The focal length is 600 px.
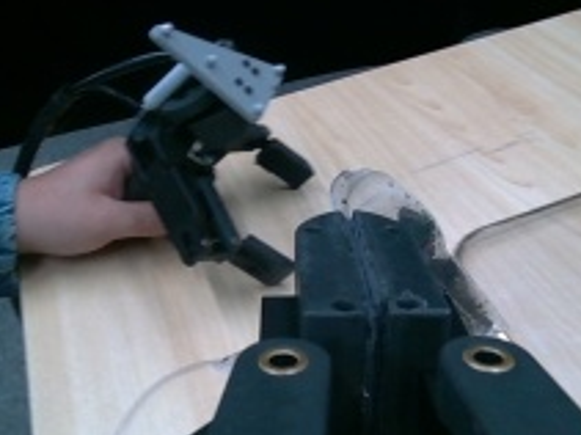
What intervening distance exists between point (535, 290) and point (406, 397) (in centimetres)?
30.7

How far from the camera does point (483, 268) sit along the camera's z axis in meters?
0.372

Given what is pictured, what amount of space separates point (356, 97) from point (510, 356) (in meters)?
0.474

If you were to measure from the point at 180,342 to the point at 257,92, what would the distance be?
5.98 inches

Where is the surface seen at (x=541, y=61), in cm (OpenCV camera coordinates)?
(23.1, -14.3, 54.7)

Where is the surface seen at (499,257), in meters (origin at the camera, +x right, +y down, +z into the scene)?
(0.133, 0.025, 0.377)

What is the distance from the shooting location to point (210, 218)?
342mm

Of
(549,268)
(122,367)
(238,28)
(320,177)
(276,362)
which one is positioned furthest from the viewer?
(238,28)

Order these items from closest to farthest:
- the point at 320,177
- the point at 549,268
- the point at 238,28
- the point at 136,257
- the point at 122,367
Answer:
the point at 122,367, the point at 549,268, the point at 136,257, the point at 320,177, the point at 238,28

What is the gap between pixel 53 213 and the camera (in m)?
0.379

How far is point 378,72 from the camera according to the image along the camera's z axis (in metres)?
0.557

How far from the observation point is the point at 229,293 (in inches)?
14.74

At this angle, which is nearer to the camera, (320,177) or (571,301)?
(571,301)

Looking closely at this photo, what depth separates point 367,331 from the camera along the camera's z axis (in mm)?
80

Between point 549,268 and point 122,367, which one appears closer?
point 122,367

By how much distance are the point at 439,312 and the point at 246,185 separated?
0.381 metres

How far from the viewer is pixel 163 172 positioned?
1.118 ft

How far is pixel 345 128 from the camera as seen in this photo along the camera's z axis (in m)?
0.497

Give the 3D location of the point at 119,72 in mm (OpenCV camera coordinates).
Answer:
(-102, -86, 358)

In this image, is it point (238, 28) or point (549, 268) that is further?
point (238, 28)

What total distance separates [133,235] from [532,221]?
0.263 metres

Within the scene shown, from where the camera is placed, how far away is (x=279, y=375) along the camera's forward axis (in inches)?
2.68

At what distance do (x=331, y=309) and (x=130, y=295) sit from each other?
32.2 centimetres
